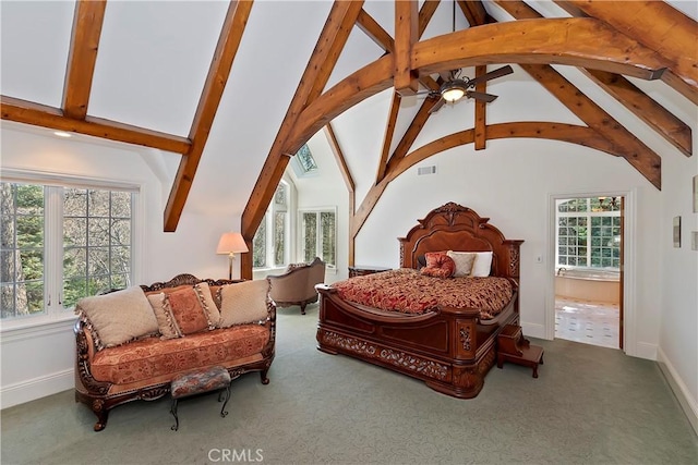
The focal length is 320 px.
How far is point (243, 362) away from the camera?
10.2ft

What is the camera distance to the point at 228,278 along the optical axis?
4.84 metres

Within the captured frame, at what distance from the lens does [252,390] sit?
3100mm

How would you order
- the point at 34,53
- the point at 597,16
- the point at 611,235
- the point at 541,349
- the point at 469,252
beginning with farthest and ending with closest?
the point at 611,235
the point at 469,252
the point at 541,349
the point at 34,53
the point at 597,16

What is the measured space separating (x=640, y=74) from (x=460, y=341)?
2367mm

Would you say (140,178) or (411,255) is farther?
(411,255)

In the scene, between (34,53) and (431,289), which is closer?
(34,53)

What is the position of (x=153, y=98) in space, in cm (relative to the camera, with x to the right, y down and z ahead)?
(-192, -131, 316)

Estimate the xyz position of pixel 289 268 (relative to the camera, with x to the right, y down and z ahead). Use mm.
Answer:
(-1086, 658, 5891)

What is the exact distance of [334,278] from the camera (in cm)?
758

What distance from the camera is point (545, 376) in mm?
3396

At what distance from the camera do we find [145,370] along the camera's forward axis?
8.73 ft

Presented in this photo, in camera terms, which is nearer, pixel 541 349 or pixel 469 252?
pixel 541 349

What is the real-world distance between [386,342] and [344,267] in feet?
13.1

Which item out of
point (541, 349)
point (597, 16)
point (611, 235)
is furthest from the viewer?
point (611, 235)

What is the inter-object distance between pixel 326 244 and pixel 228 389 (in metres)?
5.24

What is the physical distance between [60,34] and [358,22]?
109 inches

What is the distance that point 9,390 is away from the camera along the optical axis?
9.39 ft

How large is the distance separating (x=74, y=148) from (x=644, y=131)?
6310 mm

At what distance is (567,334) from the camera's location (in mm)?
4828

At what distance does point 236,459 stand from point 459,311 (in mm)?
2140

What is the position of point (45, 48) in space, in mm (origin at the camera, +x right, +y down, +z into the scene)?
(-2343, -1422, 2486)

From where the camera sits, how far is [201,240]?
4465mm
